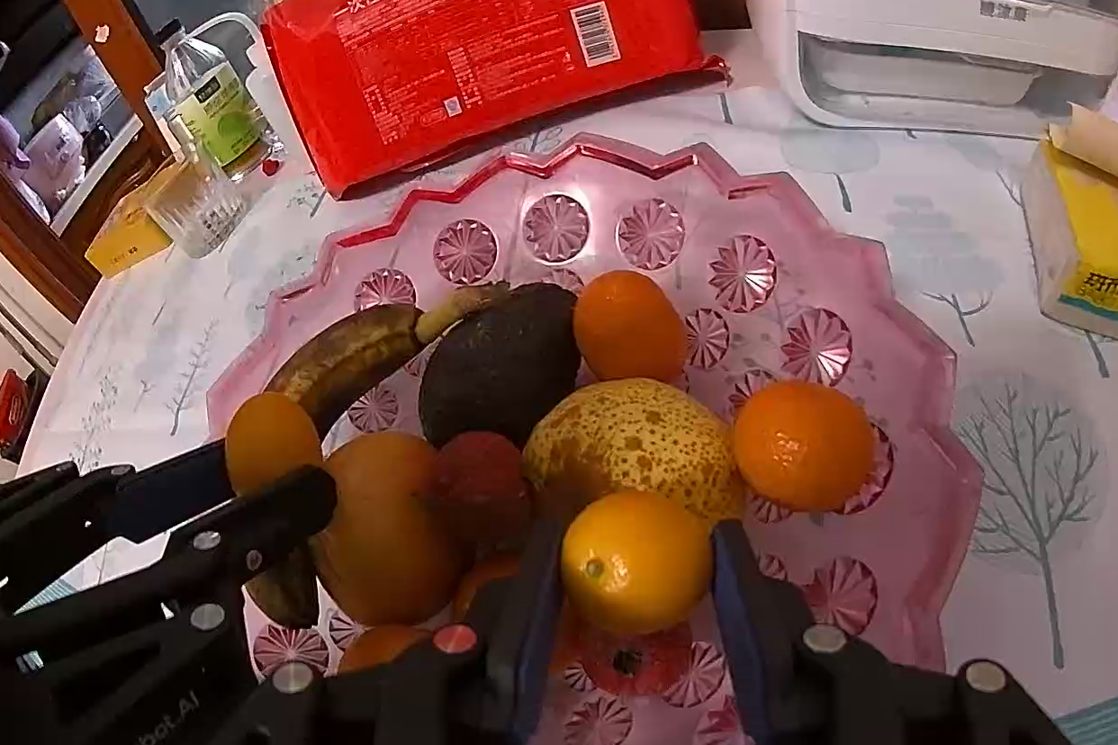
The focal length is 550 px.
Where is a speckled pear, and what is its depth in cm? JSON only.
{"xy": [626, 443], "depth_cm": 14.8}
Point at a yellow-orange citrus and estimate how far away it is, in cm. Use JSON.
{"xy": [635, 560], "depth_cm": 10.1}
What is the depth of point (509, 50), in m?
0.29
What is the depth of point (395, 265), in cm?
22.7
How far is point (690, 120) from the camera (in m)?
0.32
